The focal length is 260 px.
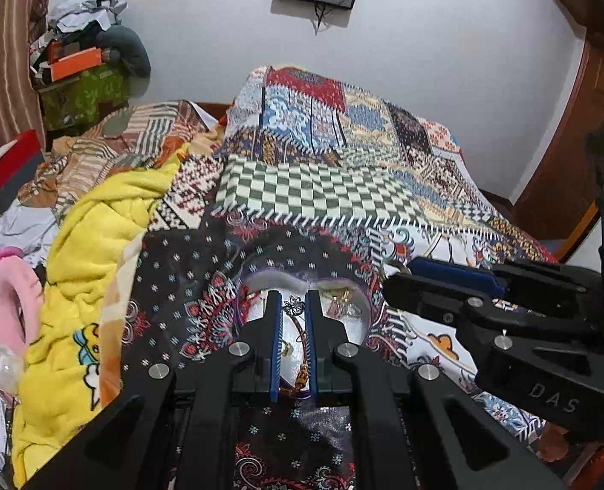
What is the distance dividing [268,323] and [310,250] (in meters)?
0.168

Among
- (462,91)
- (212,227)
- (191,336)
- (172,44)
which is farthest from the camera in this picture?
(462,91)

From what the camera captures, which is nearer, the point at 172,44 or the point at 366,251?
the point at 366,251

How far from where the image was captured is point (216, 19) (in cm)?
95.1

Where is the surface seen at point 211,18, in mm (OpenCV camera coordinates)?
(-478, -1208, 945)

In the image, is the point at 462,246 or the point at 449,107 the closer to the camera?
the point at 462,246

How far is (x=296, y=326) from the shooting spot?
0.592 ft

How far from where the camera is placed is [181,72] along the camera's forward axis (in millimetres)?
1162

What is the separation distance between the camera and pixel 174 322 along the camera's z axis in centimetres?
20.2

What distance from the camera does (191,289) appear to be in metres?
0.218

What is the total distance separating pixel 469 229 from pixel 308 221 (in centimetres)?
23.3

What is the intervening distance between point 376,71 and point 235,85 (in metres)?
0.817

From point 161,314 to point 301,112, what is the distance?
1.818 feet

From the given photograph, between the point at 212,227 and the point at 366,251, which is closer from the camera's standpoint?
the point at 212,227

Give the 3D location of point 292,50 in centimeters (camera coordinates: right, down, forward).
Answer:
(-4.6, -105.2, 113.7)

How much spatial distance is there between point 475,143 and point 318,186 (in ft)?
6.120

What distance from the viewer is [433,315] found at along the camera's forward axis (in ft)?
0.334

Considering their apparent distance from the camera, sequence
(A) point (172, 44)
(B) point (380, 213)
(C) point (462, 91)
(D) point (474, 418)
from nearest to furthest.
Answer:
(D) point (474, 418) → (B) point (380, 213) → (A) point (172, 44) → (C) point (462, 91)

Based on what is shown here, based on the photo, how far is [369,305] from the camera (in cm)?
23.2

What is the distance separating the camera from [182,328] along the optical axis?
0.200m

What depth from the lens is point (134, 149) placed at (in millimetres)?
676

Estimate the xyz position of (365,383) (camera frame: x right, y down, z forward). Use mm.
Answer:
(18, 39, 65)

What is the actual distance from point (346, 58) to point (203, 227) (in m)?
1.414
